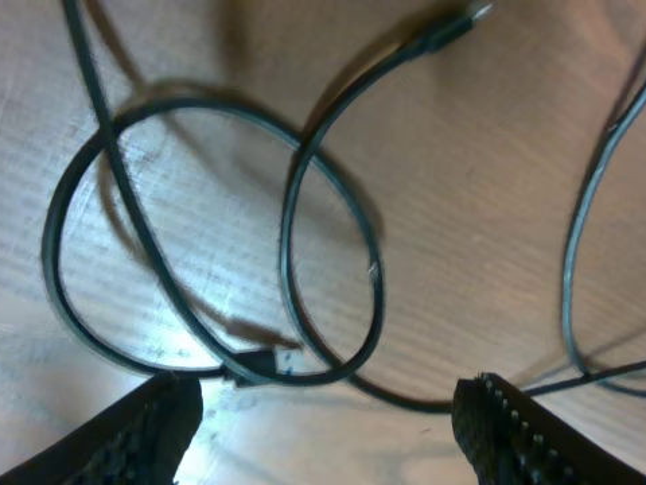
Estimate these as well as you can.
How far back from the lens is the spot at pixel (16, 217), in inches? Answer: 5.9
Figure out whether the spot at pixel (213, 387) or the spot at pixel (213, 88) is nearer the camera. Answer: spot at pixel (213, 88)
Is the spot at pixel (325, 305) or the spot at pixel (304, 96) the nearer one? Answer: spot at pixel (304, 96)
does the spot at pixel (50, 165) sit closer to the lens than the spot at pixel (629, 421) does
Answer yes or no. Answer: Yes.
